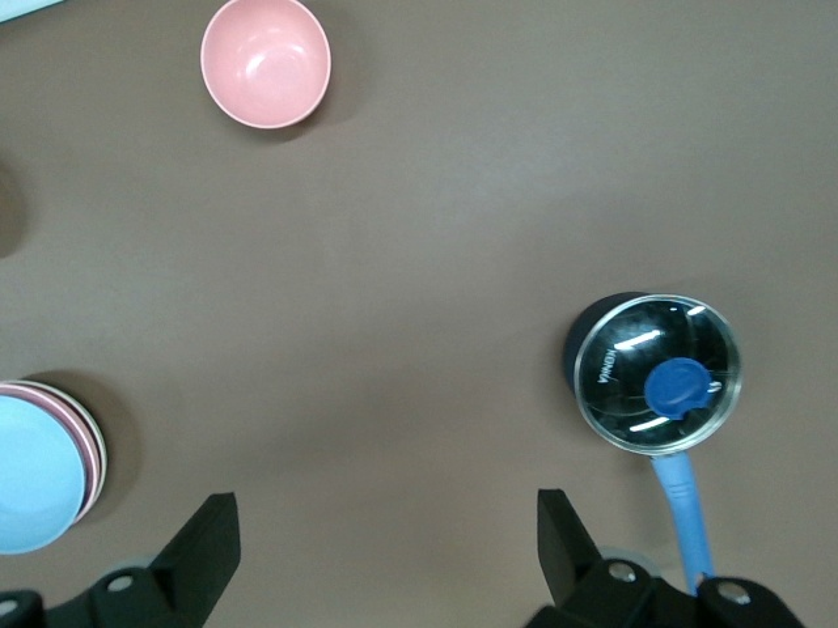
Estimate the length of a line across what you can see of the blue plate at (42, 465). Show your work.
Physical size ~ 16.7 cm
Edge pixels: (42, 410), (42, 546)
Apparent size = 546 - 410 = 136 px
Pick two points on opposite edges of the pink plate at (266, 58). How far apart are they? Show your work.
Physical size ~ 13.6 cm
Edge pixels: (200, 64), (330, 64)
Apparent size = 330 - 200 = 130 px
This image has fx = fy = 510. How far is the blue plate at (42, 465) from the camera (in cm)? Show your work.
Distance = focal length * physical size / apparent size = 510 * 16.7 / 136 = 62.6 cm
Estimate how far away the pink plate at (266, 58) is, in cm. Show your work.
Distance = focal length * physical size / apparent size = 510 * 13.6 / 130 = 53.4 cm
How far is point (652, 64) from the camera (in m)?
0.555
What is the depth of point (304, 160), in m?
0.587
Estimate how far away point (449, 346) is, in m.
0.610
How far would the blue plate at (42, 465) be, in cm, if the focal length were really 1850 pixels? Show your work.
Distance = focal length * physical size / apparent size = 1850 * 16.7 / 136 = 227.2 cm
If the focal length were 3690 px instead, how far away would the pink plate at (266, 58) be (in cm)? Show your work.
Distance = focal length * physical size / apparent size = 3690 * 13.6 / 130 = 386.0 cm
